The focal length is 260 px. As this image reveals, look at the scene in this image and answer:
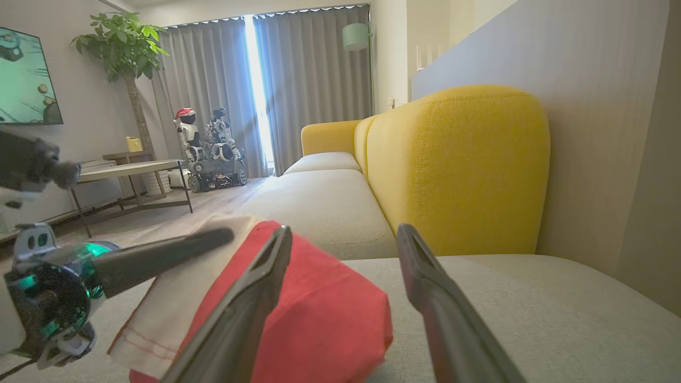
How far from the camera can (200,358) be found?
0.058 metres

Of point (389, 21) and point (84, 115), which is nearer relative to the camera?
point (389, 21)

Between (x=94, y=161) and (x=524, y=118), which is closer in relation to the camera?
(x=524, y=118)

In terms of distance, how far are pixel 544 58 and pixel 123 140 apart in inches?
152.13

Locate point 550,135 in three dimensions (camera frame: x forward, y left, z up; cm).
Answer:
(56.3, -46.1, 17.1)

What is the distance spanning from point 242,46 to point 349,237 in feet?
12.509

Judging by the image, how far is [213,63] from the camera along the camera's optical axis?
11.432 ft

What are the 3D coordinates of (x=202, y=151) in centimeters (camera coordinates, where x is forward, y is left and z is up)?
(346.1, 183.1, 81.2)

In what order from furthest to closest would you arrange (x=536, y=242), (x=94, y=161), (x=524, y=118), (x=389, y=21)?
(x=94, y=161), (x=389, y=21), (x=536, y=242), (x=524, y=118)

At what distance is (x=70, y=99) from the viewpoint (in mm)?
2366

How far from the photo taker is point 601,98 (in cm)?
43.6

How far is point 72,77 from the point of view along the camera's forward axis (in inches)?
94.32

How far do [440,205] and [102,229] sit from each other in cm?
256.8

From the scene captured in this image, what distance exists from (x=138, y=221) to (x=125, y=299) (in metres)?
2.226

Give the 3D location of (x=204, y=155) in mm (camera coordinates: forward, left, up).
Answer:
(3446, 1808, 759)

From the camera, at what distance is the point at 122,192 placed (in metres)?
2.522

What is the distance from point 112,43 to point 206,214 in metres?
2.182

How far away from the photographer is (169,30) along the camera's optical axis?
11.067 feet

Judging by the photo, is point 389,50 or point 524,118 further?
point 389,50

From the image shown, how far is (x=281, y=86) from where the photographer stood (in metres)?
3.565

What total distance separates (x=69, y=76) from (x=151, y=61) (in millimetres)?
779

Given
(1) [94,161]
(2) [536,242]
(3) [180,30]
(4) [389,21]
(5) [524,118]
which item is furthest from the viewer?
(3) [180,30]

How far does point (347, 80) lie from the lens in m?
3.539
